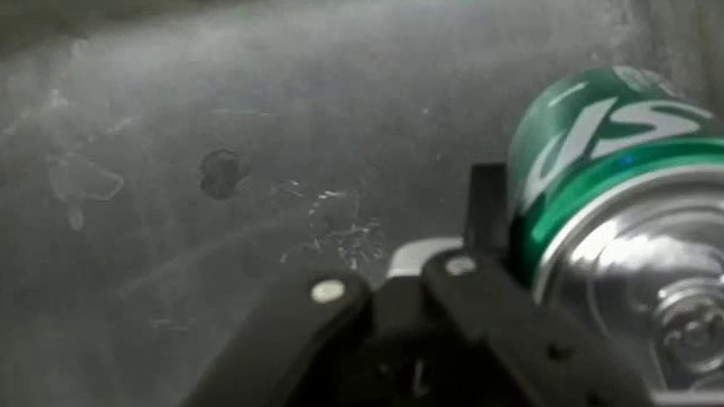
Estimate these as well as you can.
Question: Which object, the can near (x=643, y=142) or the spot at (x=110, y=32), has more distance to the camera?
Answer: The spot at (x=110, y=32), by depth.

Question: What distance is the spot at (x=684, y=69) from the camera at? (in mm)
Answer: That's 344 mm.

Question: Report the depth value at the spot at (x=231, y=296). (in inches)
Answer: That's 17.0 in.

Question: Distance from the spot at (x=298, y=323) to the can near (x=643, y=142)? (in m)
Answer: roughly 0.067 m

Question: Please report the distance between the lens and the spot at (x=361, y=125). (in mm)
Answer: Somewhere near 391 mm.

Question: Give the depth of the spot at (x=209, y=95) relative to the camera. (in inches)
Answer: Close to 15.7 in.

